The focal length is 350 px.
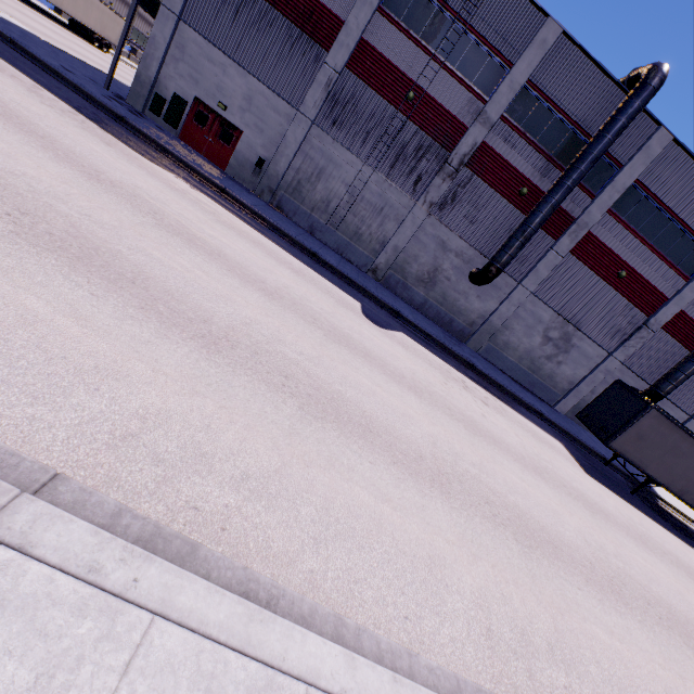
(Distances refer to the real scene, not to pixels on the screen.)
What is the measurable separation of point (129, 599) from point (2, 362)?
107 inches

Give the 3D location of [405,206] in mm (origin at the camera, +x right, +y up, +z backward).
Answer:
(3359, 8132, -20094)

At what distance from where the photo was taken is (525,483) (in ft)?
31.6

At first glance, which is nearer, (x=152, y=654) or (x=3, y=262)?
(x=152, y=654)

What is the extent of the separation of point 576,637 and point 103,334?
8.36m

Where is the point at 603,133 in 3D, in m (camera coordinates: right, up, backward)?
(12.44, 10.33, -16.83)

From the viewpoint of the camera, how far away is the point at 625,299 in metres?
21.3

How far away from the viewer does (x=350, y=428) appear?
6395 millimetres

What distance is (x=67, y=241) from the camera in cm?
576

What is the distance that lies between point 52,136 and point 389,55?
52.4 ft

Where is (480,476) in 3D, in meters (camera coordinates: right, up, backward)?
(3.16, -3.06, -8.19)

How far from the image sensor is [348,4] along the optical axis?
1695cm

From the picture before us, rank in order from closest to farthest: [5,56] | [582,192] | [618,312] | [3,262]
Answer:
1. [3,262]
2. [5,56]
3. [582,192]
4. [618,312]

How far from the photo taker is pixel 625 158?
61.2 feet

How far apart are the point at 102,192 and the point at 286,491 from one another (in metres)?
8.32

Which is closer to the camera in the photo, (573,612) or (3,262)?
(3,262)

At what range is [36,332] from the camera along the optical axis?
156 inches

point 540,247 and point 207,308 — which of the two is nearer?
point 207,308

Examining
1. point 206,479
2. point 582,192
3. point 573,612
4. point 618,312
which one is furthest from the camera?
point 618,312

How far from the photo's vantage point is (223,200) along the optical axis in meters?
15.2

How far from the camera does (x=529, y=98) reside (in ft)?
59.1

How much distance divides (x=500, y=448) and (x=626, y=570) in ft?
13.2

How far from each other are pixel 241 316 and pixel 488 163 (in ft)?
59.3
